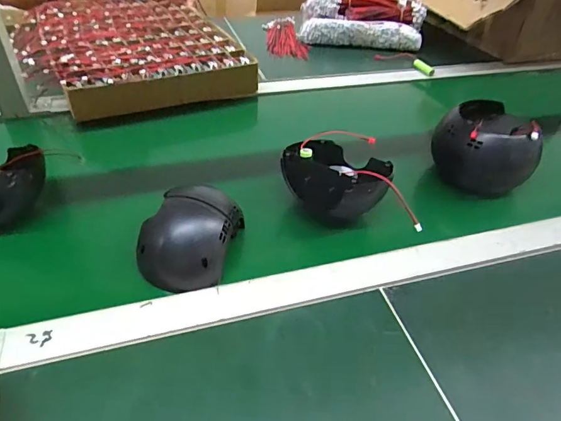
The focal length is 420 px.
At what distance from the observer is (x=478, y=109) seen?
0.56 m

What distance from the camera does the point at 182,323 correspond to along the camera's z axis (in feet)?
1.30

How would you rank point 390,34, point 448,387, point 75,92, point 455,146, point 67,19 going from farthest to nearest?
point 390,34, point 67,19, point 75,92, point 455,146, point 448,387

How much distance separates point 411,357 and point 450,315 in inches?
2.66

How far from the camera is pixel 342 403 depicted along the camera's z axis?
1.141ft

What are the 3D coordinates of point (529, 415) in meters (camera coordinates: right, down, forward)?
(0.208, 0.171, 0.353)

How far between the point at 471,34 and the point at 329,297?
86.2 cm

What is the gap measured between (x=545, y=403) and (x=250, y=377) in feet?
0.83

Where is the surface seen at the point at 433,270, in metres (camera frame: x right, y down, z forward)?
(0.165, 0.064, 0.456)

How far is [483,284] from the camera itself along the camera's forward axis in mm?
451

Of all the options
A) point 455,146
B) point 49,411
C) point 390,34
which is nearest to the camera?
point 49,411

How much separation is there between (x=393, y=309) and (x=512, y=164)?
0.857ft

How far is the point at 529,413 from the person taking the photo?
35.5 centimetres

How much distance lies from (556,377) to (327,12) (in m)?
0.84

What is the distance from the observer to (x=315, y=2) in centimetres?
99.4

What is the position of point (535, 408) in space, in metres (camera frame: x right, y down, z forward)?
(0.216, 0.167, 0.358)

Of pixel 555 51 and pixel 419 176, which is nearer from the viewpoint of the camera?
pixel 419 176

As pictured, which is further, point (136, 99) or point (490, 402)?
point (136, 99)

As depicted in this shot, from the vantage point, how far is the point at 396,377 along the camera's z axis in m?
0.37

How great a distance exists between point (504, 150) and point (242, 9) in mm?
1537

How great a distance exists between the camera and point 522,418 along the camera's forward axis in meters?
0.35

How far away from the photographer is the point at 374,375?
0.37 m

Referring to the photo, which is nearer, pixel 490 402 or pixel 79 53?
pixel 490 402
